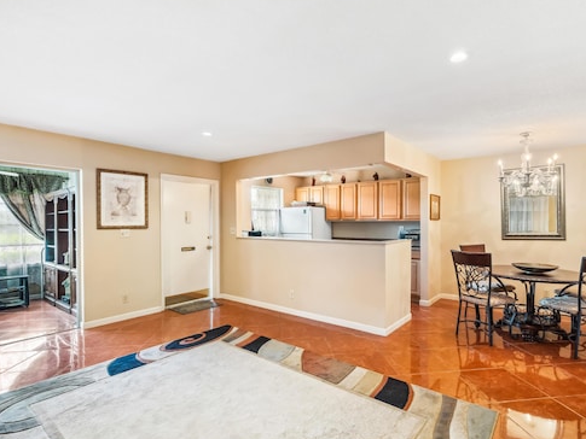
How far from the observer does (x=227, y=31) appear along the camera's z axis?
1.85 m

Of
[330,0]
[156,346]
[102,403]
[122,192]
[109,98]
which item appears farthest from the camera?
[122,192]

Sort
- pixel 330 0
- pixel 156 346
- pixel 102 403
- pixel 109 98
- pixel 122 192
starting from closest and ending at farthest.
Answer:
1. pixel 330 0
2. pixel 102 403
3. pixel 109 98
4. pixel 156 346
5. pixel 122 192

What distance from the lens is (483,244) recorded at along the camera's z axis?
4763mm

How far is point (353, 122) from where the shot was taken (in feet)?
11.1

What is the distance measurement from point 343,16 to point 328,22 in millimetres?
93

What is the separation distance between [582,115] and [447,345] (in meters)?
2.69

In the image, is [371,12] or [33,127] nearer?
[371,12]

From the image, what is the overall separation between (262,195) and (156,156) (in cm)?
221

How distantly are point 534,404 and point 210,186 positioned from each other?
513cm

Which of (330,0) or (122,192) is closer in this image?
(330,0)

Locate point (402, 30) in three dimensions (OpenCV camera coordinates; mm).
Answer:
(615, -1042, 1760)

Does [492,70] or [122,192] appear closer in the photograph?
[492,70]

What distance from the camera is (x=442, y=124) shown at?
340 centimetres

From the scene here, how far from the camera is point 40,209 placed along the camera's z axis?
596 cm

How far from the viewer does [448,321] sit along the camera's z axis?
4.10 m

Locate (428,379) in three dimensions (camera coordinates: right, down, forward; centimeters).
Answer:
(114, 135, 258)

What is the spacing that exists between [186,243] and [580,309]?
533 cm

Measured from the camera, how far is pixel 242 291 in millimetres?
5354

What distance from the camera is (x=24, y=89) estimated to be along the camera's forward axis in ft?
9.02

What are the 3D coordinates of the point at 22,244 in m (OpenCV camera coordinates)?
(-4.64, 0.44, 5.91)

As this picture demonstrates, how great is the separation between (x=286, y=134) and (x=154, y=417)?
3028 millimetres

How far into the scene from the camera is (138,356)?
3.26 meters
